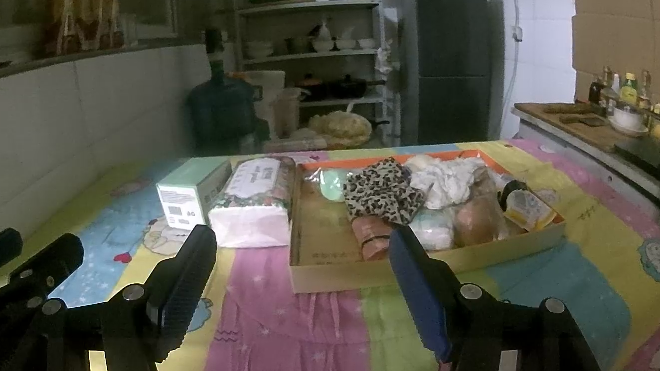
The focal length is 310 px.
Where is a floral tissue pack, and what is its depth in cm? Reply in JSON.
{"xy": [254, 207], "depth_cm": 30.5}
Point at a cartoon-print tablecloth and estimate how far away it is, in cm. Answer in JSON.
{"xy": [287, 336], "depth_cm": 20.9}
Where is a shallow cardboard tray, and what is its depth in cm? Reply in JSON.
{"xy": [312, 279], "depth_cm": 24.6}
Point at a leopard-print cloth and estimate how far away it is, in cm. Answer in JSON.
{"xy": [379, 194], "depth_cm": 31.2}
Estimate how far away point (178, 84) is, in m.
1.05
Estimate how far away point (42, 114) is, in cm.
40.2
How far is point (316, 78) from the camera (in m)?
2.29
